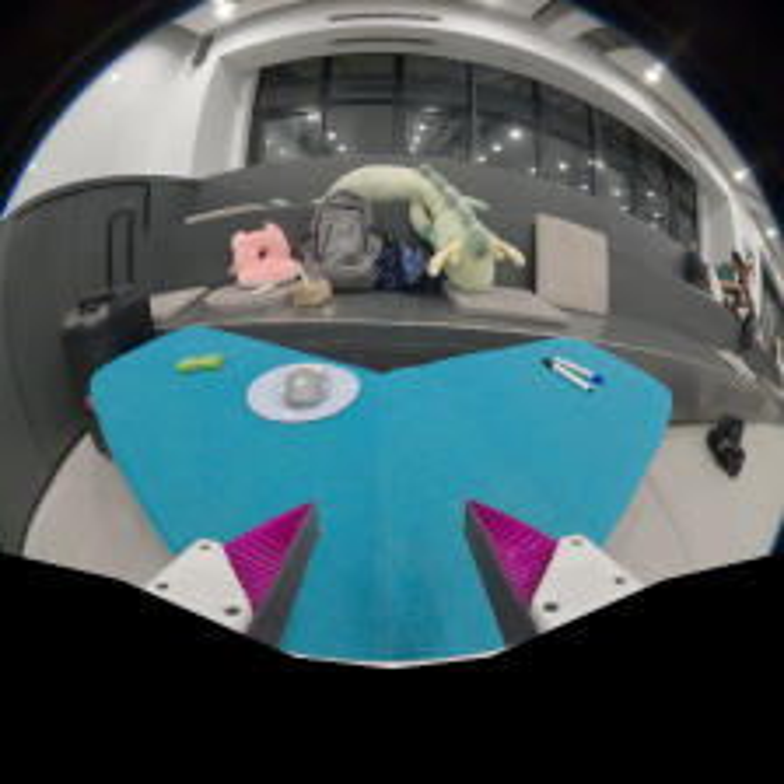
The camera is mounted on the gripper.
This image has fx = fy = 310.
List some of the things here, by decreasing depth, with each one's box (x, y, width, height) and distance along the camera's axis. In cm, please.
beige cushion: [536, 214, 73, 101]; 123.8 cm
pink plush pillow: [228, 224, 73, 63]; 121.7 cm
gray backpack: [301, 189, 81, 101]; 113.3 cm
beige cushion: [444, 280, 126, 46]; 105.8 cm
green dragon plush toy: [329, 164, 196, 126]; 105.5 cm
beige cushion: [150, 287, 56, 39]; 98.7 cm
green object: [175, 354, 49, 20]; 56.3 cm
gray computer mouse: [284, 368, 45, 42]; 46.9 cm

